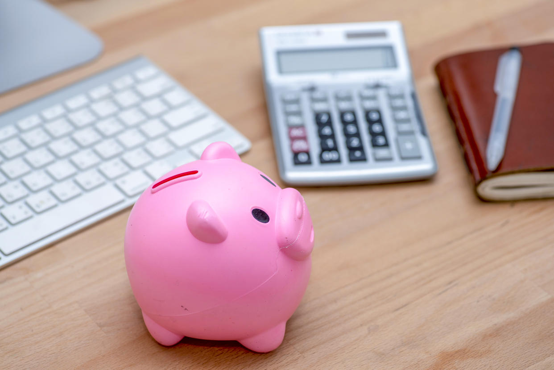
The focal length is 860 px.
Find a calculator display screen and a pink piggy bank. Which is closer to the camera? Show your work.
Calculator display screen: at (336, 60), depth ≈ 70.8 cm
Pink piggy bank: at (219, 252), depth ≈ 50.0 cm
Compare the depths: 50.0 < 70.8
Closer to the camera: pink piggy bank
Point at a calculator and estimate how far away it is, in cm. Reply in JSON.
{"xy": [344, 104], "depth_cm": 67.4}
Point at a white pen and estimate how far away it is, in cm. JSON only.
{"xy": [503, 105], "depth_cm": 66.6}
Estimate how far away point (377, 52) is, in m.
0.716
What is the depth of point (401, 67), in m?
0.705
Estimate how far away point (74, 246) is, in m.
0.598
